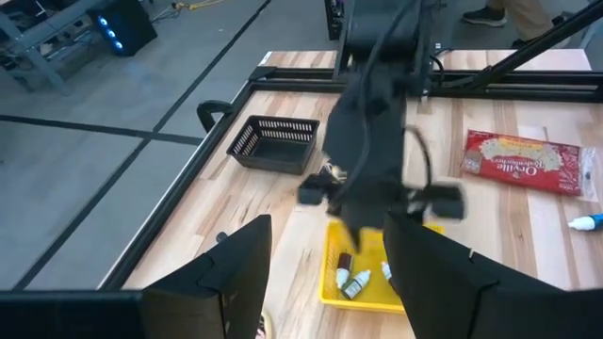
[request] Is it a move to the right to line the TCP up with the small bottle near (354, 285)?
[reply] yes
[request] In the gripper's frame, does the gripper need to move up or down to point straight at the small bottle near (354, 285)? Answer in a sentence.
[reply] In the gripper's own frame, pointing straight at the small bottle near (354, 285) requires the gripper to move down.
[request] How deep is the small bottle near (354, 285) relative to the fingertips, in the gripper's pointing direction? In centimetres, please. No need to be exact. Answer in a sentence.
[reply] In the pointing direction, the distance still to close between the jaws and the small bottle near (354, 285) is 23 cm.
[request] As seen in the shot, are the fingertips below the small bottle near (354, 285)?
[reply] No.
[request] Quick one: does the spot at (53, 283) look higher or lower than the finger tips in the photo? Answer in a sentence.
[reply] The spot at (53, 283) is lower in the photo.
